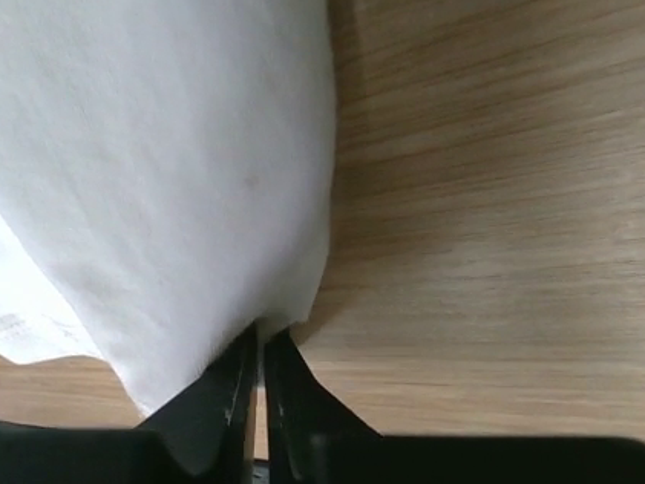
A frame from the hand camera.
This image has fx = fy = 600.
### Which has the lower depth value, the spot at pixel (382, 317) or the white cloth @ (85, 134)?
Comparing the spot at pixel (382, 317) and the white cloth @ (85, 134), the smaller distance from the camera belongs to the white cloth @ (85, 134).

### camera to the spot at pixel (135, 117) distance pls
The spot at pixel (135, 117) is at a depth of 91 mm.

### Range to the spot at pixel (466, 333)?
Relative to the camera, the spot at pixel (466, 333) sits at a depth of 123 mm.

